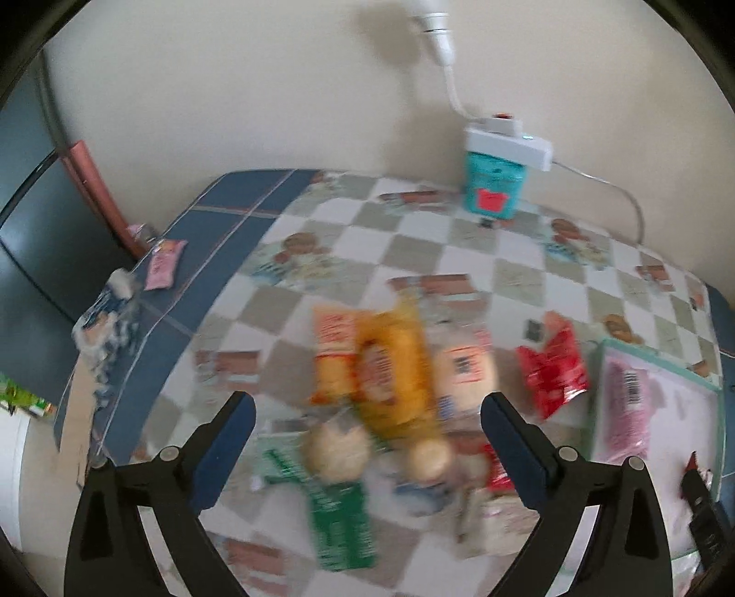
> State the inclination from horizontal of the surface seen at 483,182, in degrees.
84
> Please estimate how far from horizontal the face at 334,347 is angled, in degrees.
6
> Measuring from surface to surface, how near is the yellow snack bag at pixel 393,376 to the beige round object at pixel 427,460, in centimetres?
1
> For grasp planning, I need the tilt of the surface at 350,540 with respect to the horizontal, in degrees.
4
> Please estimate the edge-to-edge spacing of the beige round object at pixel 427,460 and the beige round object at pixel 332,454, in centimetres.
3
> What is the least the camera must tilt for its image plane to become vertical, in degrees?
53
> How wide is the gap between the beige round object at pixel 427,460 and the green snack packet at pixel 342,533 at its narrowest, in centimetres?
4
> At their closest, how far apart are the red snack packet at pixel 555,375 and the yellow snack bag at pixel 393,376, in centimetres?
8
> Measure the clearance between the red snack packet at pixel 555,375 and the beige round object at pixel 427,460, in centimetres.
8
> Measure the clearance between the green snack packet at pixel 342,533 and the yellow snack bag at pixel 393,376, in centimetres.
4
